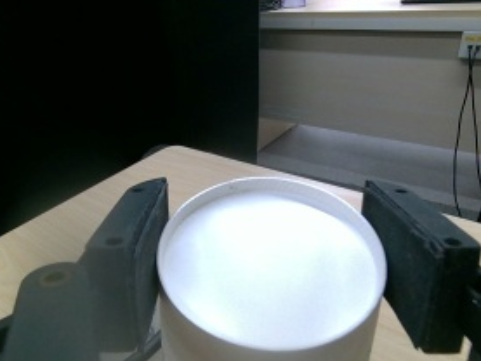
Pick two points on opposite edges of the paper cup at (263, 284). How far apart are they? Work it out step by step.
Real size ≈ 4.6 cm
Edges: (162, 284), (382, 284)
Size in pixels = 382 - 162 = 220 px
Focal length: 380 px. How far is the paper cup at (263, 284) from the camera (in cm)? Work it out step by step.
Depth = focal length · real size / size in pixels = 380 · 4.6 / 220 = 7.9 cm
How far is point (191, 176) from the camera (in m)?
0.59
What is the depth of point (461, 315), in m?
0.07
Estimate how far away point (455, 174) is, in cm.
139.6
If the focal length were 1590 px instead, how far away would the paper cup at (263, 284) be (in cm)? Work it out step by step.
Depth = focal length · real size / size in pixels = 1590 · 4.6 / 220 = 33.2 cm
